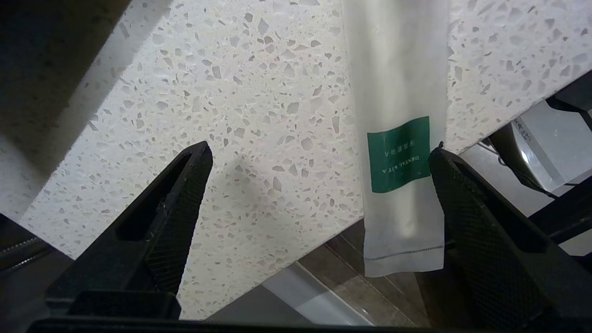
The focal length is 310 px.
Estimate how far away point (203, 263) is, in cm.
18.1
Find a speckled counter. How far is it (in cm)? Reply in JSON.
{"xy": [231, 93], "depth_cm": 13.1}
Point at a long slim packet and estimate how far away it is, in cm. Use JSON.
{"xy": [400, 138], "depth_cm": 12.2}
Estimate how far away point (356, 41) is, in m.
0.108
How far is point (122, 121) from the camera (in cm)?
14.3
